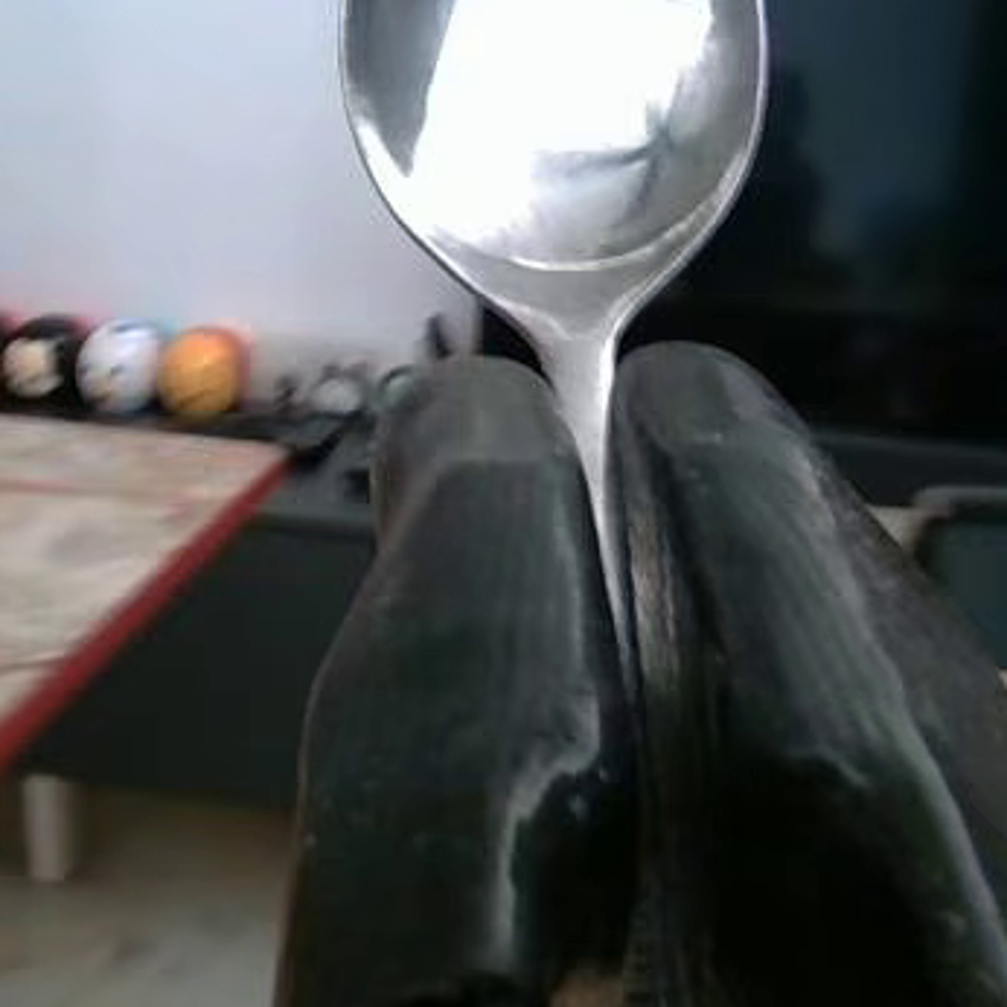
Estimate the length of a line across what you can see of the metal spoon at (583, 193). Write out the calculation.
Actual span ≈ 3.3 cm
Edge pixels: (382, 193), (734, 193)
Span in the image = 734 − 382 = 352 px
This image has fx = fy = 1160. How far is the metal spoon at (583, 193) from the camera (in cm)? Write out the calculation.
Depth = focal length × actual span / span in the image = 1160 × 3.3 / 352 = 10.9 cm
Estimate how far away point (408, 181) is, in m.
0.109
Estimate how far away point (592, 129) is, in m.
0.110
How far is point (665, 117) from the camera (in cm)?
11.0
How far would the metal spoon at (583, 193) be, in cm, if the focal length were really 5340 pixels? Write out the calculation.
Depth = focal length × actual span / span in the image = 5340 × 3.3 / 352 = 50.1 cm
